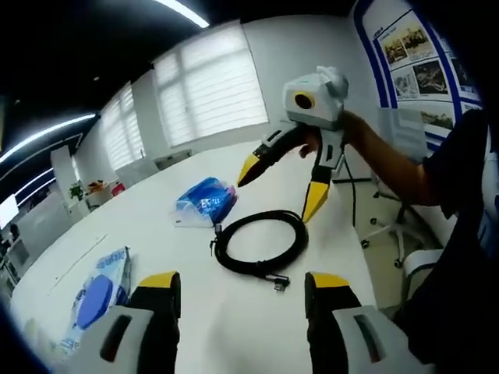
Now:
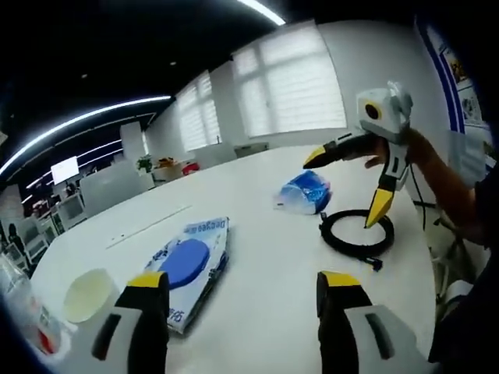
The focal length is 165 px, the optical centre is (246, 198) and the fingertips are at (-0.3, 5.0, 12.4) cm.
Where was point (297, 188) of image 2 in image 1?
[189, 203]
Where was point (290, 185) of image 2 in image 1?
[183, 201]
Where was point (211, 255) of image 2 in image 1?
[113, 290]
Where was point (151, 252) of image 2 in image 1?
[74, 292]
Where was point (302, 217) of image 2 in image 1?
[201, 233]
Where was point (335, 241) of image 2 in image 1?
[229, 260]
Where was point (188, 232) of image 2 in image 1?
[99, 267]
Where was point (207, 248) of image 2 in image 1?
[111, 283]
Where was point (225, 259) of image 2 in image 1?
[124, 292]
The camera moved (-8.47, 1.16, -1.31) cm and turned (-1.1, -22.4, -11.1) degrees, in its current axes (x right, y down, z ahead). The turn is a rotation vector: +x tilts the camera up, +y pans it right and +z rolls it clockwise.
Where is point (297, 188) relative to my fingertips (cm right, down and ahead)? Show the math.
Same point in image 1: (189, 203)
Lens distortion: too large to triangulate
Depth by eye ≈ 30.7 cm
Right of the camera ≈ 9.8 cm
Down from the camera ≈ -1.8 cm
From the fingertips = (right, down, depth) − fingertips = (9.8, -1.8, 30.7) − (-0.3, 5.0, 12.4) = (10.1, -6.8, 18.3) cm
Between the fingers? no
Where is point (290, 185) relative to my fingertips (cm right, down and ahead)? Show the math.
Same point in image 1: (183, 201)
Lens distortion: too large to triangulate
Depth by eye ≈ 31.6 cm
Right of the camera ≈ 8.6 cm
Down from the camera ≈ -2.5 cm
From the fingertips = (right, down, depth) − fingertips = (8.6, -2.5, 31.6) − (-0.3, 5.0, 12.4) = (8.9, -7.5, 19.2) cm
Between the fingers? no
